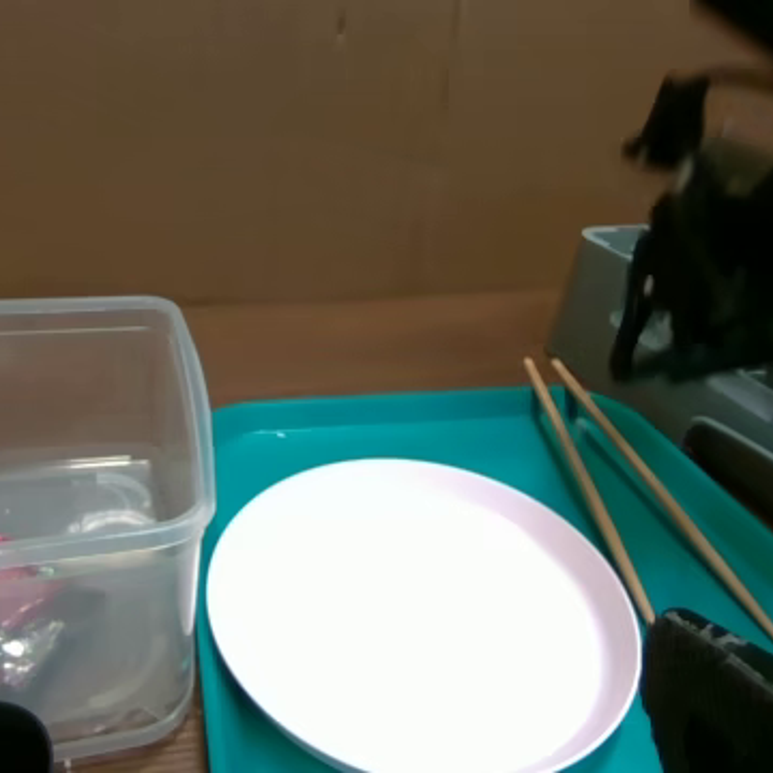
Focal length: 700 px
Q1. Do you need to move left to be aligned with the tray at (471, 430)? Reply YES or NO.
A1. NO

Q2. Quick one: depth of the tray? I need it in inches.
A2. From the viewpoint of this photo, the tray is 18.1 inches away.

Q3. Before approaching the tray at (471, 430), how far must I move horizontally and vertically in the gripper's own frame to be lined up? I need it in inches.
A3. To center the tray at (471, 430) on the tool axis, the gripper moves 4.1 inches right and 6.1 inches down.

